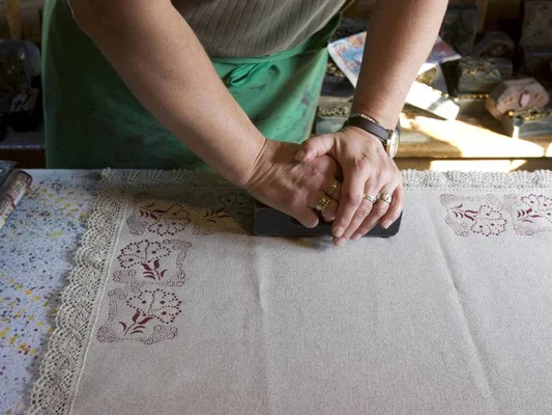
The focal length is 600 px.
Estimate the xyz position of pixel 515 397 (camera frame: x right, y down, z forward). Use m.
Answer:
(0.25, 0.20, 0.63)

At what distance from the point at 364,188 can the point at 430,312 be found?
0.62ft

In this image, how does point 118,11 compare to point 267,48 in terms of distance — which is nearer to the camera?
point 118,11

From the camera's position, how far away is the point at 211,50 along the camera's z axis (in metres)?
0.93

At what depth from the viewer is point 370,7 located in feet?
6.94

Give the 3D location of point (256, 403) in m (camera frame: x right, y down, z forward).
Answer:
(-0.02, 0.20, 0.62)

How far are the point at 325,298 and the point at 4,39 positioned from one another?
1.80 m

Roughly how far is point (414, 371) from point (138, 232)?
1.38 feet

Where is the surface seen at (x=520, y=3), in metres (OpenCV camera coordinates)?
(0.86, -0.72, 2.11)

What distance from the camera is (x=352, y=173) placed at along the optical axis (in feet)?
2.68

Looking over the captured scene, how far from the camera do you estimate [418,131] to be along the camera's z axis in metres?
1.95

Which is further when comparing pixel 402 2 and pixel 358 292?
pixel 402 2

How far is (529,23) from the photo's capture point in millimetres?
2009

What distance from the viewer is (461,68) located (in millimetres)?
1973

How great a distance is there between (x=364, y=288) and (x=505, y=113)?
140cm

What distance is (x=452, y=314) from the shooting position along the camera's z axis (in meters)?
0.73

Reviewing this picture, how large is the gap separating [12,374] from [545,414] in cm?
56

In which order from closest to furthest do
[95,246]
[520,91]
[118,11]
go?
[118,11] → [95,246] → [520,91]

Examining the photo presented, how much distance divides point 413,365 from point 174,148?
1.85ft

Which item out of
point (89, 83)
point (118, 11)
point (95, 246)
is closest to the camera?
point (118, 11)

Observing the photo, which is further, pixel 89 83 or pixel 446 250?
pixel 89 83

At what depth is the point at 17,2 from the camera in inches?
80.3

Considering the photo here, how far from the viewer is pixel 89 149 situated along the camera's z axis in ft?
3.48
